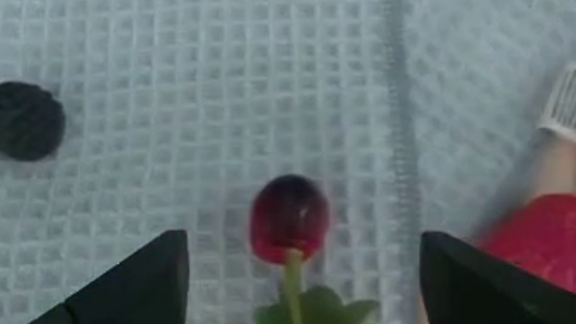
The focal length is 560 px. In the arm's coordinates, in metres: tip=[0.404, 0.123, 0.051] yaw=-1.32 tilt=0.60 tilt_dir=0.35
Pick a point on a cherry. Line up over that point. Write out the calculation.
Cherry: at (290, 217)
Where the gripper would land: (316, 266)
Error right in the picture ≈ -0.006 m
Error up in the picture ≈ 0.011 m
Picture right, in the arm's axes = (cos(yaw), sin(yaw)) = (cos(-1.32), sin(-1.32)) = (0.248, -0.969)
Picture up, in the arm's axes = (-sin(yaw), cos(yaw)) = (0.969, 0.248)
Move = error right × picture right + error up × picture up = -0.006 × (0.248, -0.969) + 0.011 × (0.969, 0.248) = (0.009, 0.009) m
Goal = tip + move = (0.404, 0.123) + (0.009, 0.009) = (0.413, 0.132) m
Distance to move = √(0.009² + 0.009²) = 0.013 m
Lined up before the move (within 0.02 m)? 0.013 < 0.02, so yes
